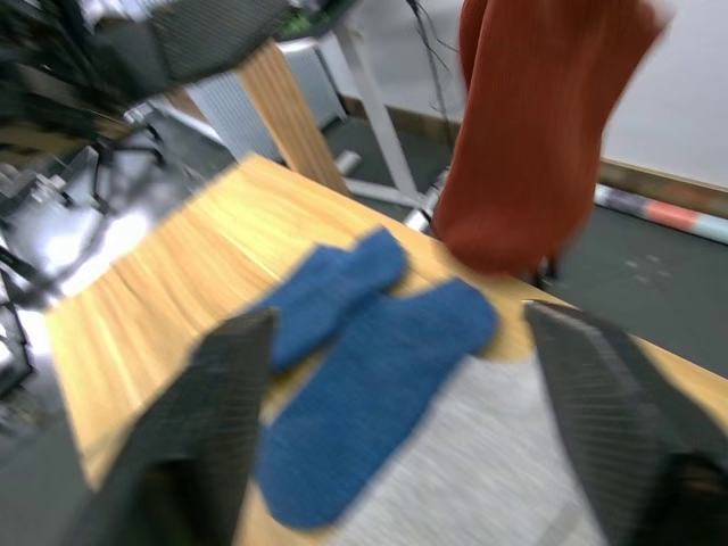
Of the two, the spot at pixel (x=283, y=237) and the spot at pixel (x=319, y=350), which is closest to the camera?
From the camera's viewpoint, the closer of the spot at pixel (x=283, y=237) and the spot at pixel (x=319, y=350) is the spot at pixel (x=319, y=350).
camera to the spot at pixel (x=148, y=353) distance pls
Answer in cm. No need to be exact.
The spot at pixel (x=148, y=353) has a depth from the camera of 37cm.
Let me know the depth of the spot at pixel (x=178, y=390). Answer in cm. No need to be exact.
From the look of it, the spot at pixel (x=178, y=390) is 7cm from the camera.
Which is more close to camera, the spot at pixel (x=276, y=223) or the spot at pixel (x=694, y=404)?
Depth-wise, of the spot at pixel (x=276, y=223) and the spot at pixel (x=694, y=404), the nearer is the spot at pixel (x=694, y=404).
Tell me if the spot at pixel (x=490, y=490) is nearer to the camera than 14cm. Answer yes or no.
No
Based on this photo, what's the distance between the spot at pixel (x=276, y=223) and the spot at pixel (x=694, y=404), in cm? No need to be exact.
The 3D distance between the spot at pixel (x=276, y=223) and the spot at pixel (x=694, y=404) comes to 39cm.
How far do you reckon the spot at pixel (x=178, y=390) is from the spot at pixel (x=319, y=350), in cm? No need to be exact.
The real-world distance between the spot at pixel (x=178, y=390) and the spot at pixel (x=319, y=350) is approximately 23cm.
